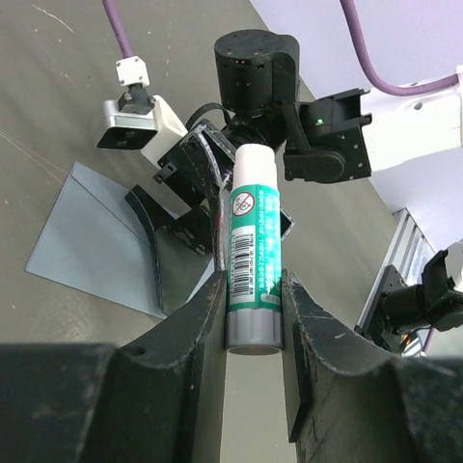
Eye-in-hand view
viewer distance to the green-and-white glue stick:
116 millimeters
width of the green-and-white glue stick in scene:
18 millimeters
